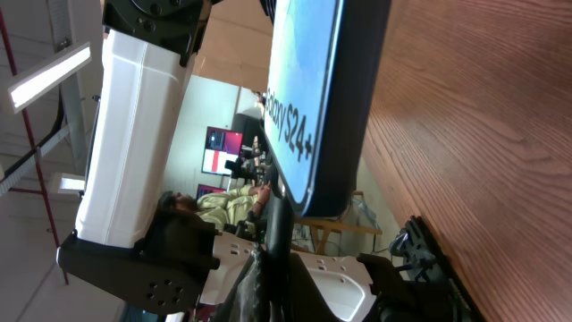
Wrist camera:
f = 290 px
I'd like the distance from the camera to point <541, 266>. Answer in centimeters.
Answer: 32.1 cm
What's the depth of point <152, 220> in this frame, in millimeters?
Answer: 290 mm
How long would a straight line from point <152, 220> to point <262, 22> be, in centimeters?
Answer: 57.3 cm
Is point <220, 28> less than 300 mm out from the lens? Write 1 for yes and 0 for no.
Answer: 0
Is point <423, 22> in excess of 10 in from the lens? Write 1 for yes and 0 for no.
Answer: 1
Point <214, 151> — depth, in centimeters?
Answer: 305.9 cm
